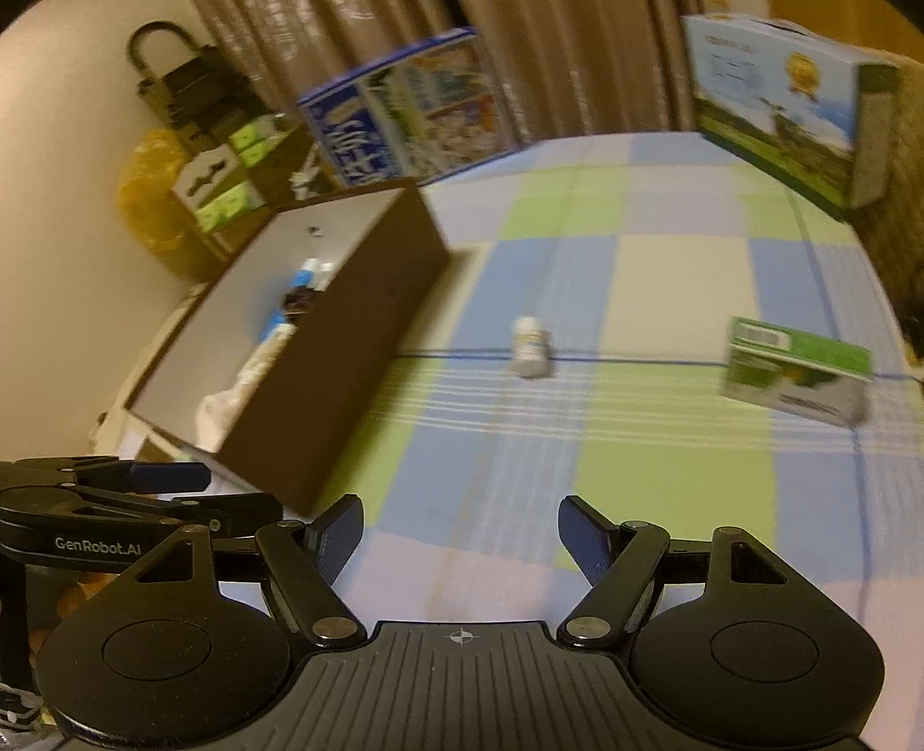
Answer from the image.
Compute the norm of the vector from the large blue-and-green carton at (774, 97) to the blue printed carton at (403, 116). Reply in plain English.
Around 50.7 centimetres, point to point.
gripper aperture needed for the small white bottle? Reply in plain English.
That'd be about 3.5 centimetres.
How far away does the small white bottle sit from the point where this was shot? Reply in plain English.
It's 35.0 centimetres away.
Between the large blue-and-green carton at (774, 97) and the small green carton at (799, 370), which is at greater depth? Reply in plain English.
The large blue-and-green carton, it's more distant.
